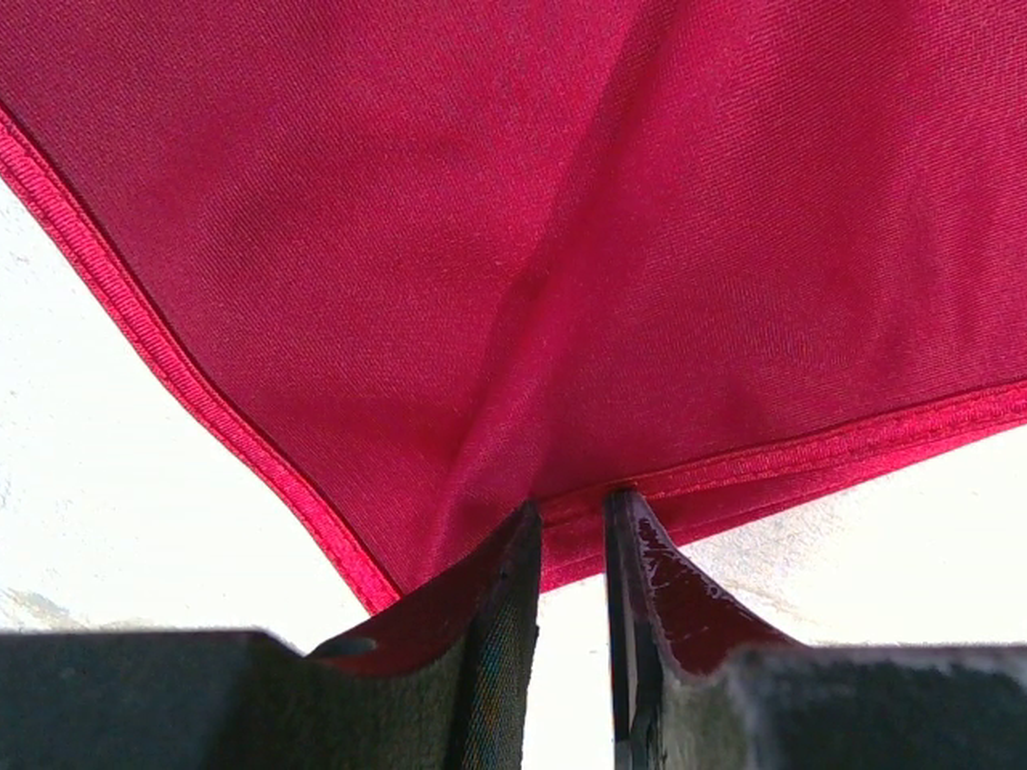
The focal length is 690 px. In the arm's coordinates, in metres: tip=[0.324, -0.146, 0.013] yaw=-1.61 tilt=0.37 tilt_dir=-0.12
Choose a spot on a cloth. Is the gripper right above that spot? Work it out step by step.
Cloth: pixel (705, 252)
Where the gripper would land: (582, 507)
Offset right in the picture ~ 0.023 m
Offset up in the picture ~ 0.057 m
Picture right, in the arm's axes = (cos(yaw), sin(yaw)) = (cos(-1.61), sin(-1.61)) = (-0.039, -0.999)
Picture up, in the arm's axes = (-sin(yaw), cos(yaw)) = (0.999, -0.039)
Move = offset right * picture right + offset up * picture up = 0.023 * (-0.039, -0.999) + 0.057 * (0.999, -0.039) = (0.056, -0.025) m
Target = tip + move = (0.324, -0.146) + (0.056, -0.025) = (0.380, -0.171) m
Distance to move = sqrt(0.056**2 + (-0.025)**2) = 0.061 m
Lined up (within 0.02 m)? 0.061 >= 0.02, so no
